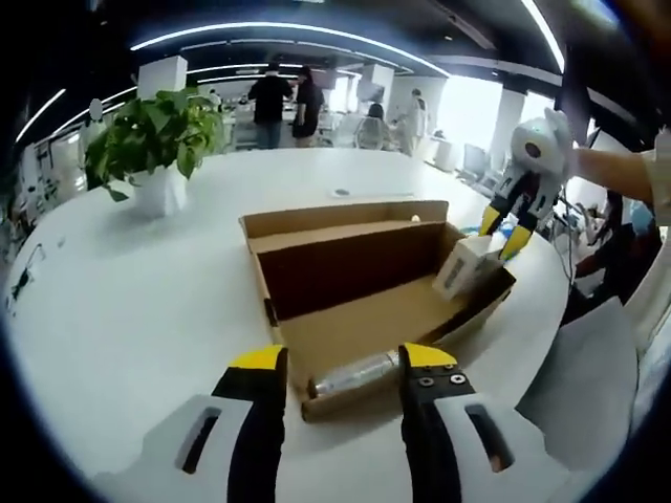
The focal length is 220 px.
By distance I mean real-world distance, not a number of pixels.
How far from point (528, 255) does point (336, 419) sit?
0.648 m

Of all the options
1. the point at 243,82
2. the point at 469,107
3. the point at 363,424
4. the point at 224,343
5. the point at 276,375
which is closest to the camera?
the point at 276,375

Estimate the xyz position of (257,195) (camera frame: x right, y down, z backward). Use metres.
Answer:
(-0.220, -0.138, -0.523)

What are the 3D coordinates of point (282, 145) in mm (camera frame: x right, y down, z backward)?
(-806, -1380, -2617)

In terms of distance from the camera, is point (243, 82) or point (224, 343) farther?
point (243, 82)

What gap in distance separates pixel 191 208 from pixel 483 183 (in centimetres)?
318.2

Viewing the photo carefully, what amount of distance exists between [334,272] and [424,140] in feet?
13.570

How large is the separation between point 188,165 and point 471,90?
226.24 inches

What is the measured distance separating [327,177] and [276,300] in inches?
20.49

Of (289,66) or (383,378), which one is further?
(289,66)

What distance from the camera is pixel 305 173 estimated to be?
695 millimetres

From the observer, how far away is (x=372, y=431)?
15.8cm

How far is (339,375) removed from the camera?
179 millimetres

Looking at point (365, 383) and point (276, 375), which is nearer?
point (276, 375)

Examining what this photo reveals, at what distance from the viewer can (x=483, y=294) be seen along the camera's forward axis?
276 mm

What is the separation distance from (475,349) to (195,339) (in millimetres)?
360

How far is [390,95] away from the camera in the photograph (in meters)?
5.129

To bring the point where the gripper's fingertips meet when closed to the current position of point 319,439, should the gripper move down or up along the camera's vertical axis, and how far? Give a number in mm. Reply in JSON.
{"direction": "down", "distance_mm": 124}

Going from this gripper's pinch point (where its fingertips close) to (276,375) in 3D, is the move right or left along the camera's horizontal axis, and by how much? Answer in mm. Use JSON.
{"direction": "left", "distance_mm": 26}

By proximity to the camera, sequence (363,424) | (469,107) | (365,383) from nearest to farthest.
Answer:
(365,383) < (363,424) < (469,107)

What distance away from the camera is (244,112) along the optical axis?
93.89 inches

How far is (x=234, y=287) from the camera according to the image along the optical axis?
28.1cm

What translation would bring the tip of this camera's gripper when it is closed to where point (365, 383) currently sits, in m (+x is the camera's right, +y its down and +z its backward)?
(0.017, 0.037, -0.001)

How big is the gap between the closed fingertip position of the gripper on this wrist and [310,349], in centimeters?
12.2

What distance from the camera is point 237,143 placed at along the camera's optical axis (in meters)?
2.556

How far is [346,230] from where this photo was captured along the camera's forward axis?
404 mm

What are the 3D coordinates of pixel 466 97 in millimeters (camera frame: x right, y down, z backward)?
(2850, -3534, -3664)
